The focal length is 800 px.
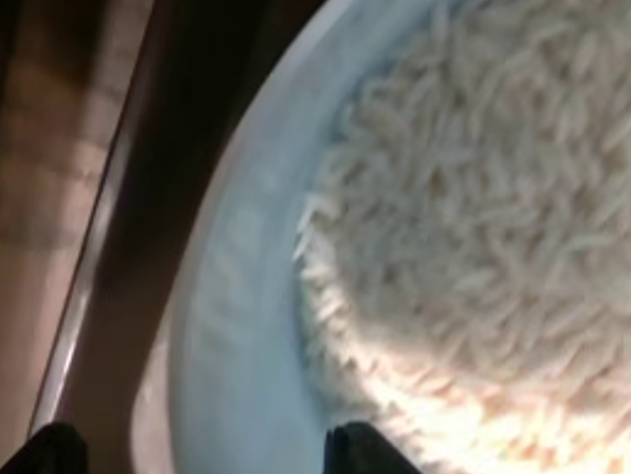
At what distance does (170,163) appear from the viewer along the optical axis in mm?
121

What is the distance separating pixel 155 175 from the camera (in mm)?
121

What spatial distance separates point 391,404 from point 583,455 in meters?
0.027

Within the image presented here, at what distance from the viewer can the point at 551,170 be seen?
0.349 feet

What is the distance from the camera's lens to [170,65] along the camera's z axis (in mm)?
116

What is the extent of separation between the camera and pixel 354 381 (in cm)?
11.4

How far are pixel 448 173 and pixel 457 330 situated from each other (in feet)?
0.069

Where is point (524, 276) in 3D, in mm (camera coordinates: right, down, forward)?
(26, 5, 109)

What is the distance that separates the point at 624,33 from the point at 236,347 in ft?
0.206

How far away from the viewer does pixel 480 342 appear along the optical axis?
111mm

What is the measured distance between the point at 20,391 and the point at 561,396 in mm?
86

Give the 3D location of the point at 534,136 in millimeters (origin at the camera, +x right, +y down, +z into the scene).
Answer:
(27, -13, 105)

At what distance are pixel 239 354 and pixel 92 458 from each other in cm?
4.7

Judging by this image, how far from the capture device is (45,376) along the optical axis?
5.20 inches

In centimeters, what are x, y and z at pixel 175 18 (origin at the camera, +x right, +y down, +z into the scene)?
(-2.1, -3.2, 11.4)

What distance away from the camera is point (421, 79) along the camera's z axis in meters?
0.104

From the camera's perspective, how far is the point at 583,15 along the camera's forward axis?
0.335 feet

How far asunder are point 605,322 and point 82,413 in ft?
0.271
